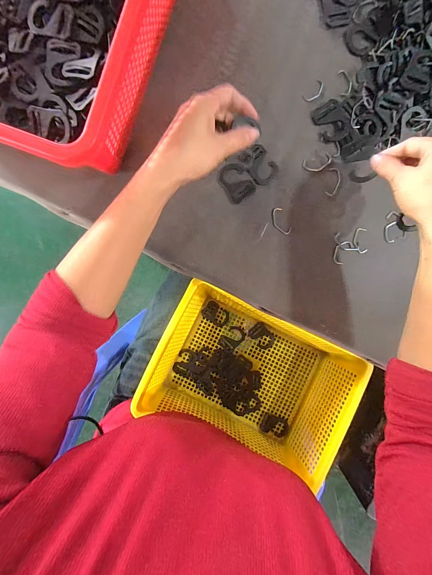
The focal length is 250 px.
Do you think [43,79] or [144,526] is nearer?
[144,526]

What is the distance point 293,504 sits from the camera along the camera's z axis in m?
0.201

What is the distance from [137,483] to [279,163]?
0.367 m

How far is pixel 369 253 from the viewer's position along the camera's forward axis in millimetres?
347

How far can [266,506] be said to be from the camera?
19.3 cm

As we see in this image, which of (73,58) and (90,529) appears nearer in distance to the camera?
(90,529)

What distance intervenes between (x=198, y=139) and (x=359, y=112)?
23.6 centimetres

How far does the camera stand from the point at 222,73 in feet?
1.078

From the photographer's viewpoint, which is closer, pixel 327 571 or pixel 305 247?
pixel 327 571

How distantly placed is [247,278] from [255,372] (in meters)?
0.219

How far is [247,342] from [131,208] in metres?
0.330

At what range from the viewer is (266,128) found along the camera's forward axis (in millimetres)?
327

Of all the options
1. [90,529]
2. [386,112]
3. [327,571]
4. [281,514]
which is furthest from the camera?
[386,112]

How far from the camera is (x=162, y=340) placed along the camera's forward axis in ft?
1.240

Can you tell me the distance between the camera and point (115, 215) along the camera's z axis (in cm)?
24.0

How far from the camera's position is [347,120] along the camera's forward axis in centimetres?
32.6

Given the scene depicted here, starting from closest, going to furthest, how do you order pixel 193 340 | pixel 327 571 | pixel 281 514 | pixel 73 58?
pixel 327 571
pixel 281 514
pixel 73 58
pixel 193 340

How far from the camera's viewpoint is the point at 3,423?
0.180 m

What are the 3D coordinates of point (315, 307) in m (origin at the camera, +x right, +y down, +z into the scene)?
(0.137, 0.028, 0.346)

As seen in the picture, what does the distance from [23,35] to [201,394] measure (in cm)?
55.6

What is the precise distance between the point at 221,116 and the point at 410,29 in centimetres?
27.5

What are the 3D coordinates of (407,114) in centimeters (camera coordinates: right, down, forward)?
(24.2, -21.9, 31.6)

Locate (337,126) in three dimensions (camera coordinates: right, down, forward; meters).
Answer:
(0.159, -0.211, 0.329)
